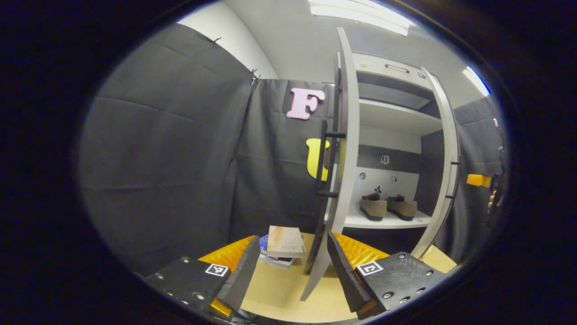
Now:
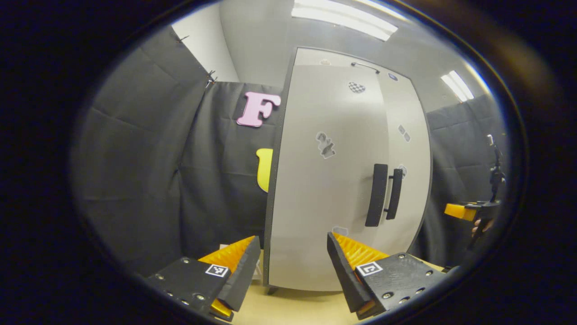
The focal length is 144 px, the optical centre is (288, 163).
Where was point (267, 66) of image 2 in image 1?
[304, 62]
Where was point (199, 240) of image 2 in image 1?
[247, 224]
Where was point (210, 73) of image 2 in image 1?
[252, 71]
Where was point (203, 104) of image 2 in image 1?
[252, 99]
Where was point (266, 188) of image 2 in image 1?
[315, 175]
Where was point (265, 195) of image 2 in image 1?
[314, 181]
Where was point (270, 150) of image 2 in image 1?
[319, 140]
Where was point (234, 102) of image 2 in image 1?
[282, 97]
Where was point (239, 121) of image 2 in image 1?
[288, 114]
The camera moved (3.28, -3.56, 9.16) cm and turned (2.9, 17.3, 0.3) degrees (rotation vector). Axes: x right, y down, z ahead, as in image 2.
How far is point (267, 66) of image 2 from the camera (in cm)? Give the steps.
Same point in image 1: (304, 62)
Lens distortion: too large to triangulate
Depth by eye ≈ 196.7 cm
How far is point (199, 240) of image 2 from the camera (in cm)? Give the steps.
Same point in image 1: (247, 224)
Lens distortion: too large to triangulate
Depth by eye ≈ 66.6 cm
